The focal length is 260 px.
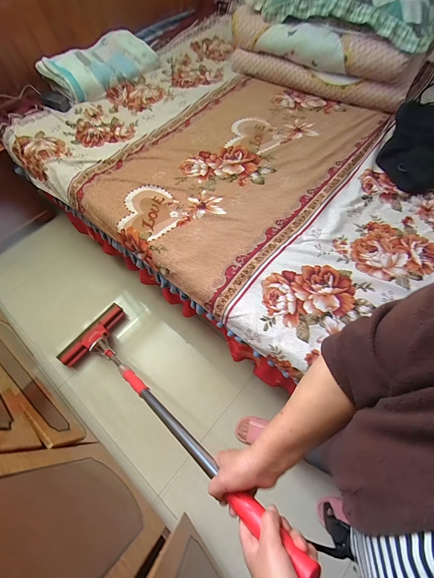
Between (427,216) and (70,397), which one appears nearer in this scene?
(427,216)

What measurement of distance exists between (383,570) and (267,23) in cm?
171.8

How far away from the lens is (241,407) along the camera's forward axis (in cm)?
111.8

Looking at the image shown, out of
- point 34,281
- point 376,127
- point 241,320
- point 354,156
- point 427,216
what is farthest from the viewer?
point 34,281

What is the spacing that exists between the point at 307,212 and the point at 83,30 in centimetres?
156.6

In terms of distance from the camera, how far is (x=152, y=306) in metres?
1.394

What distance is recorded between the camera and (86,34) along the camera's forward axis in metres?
1.403

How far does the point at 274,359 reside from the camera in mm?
733

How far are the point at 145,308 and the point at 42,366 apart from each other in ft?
1.647

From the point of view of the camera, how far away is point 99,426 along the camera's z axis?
3.477 ft

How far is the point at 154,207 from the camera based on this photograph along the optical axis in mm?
943

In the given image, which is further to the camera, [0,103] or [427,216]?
[0,103]

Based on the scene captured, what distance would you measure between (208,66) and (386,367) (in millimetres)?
1662

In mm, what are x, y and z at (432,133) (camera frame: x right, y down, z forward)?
(830, -599, 1017)

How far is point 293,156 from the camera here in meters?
1.054

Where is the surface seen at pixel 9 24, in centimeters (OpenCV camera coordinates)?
(-85.8, -109.0, 109.0)

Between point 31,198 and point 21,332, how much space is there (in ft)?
2.222

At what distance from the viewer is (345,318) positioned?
720 mm

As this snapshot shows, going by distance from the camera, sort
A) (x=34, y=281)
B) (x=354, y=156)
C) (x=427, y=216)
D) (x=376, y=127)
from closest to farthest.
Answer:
(x=427, y=216)
(x=354, y=156)
(x=376, y=127)
(x=34, y=281)

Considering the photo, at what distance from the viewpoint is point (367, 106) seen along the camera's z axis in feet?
3.918

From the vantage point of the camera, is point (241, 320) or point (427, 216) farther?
point (427, 216)

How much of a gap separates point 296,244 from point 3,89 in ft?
4.823

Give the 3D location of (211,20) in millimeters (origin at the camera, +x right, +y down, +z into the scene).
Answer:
(-31, -1578, 1553)
